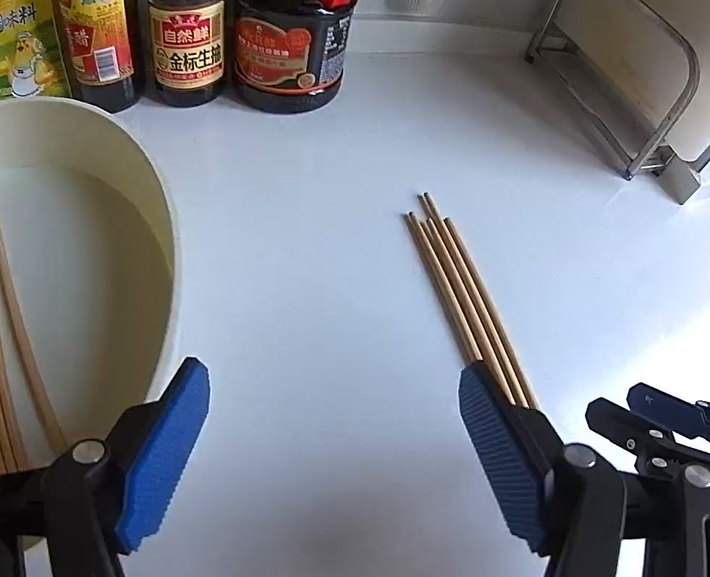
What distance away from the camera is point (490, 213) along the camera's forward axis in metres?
0.347

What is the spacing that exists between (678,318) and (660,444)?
0.825ft

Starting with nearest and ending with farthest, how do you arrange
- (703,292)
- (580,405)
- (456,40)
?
1. (580,405)
2. (703,292)
3. (456,40)

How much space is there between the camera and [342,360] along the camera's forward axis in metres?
0.264

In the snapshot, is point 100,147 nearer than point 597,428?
No

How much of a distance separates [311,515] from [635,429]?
0.556 ft

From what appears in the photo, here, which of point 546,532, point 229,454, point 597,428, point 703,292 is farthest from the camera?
point 703,292

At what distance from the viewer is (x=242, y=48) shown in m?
0.311

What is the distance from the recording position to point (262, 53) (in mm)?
305

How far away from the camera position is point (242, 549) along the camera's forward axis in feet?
0.654

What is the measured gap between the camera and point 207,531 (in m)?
0.201

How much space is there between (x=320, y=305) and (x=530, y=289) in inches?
6.21

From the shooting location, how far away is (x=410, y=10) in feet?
1.348

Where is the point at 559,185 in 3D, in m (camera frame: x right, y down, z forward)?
(0.196, -0.094, 0.384)

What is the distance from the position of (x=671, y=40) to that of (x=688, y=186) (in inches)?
7.14

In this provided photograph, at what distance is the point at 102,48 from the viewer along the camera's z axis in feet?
0.870

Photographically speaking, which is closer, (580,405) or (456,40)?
(580,405)

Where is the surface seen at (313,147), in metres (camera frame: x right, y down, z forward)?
(-0.034, -0.114, 0.345)

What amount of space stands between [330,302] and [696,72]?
1.312ft

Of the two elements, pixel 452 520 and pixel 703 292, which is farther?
pixel 703 292

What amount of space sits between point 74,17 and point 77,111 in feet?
0.321

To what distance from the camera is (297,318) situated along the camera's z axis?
0.889 feet

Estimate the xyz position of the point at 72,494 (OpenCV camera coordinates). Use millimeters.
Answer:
(-50, 38, 62)
